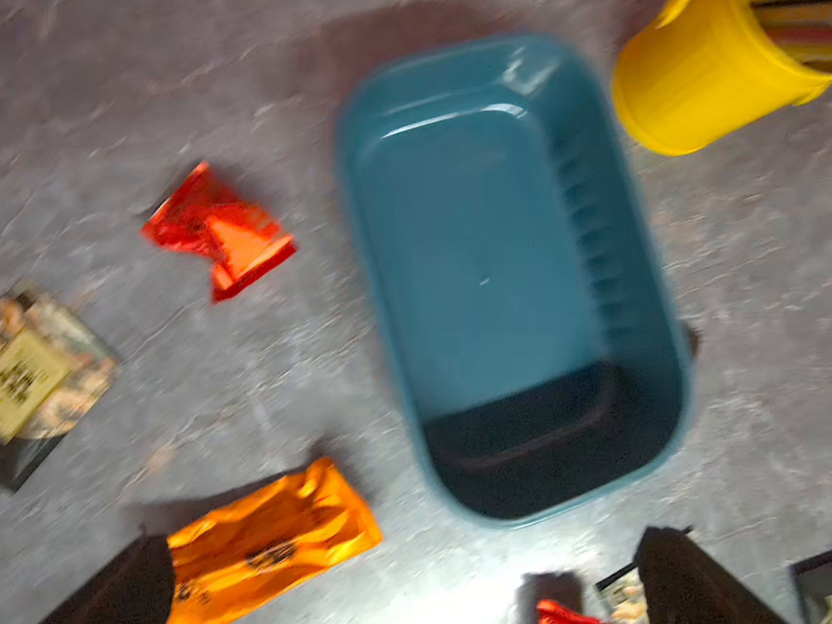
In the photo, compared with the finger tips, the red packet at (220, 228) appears higher.
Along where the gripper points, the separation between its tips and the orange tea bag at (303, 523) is 13.5cm.
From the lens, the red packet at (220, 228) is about 26.7cm away.
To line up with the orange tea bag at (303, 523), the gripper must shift left.
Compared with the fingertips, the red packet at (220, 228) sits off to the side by 10.1cm left.
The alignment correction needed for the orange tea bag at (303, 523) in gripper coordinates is 6.0cm left and 16.2cm down.
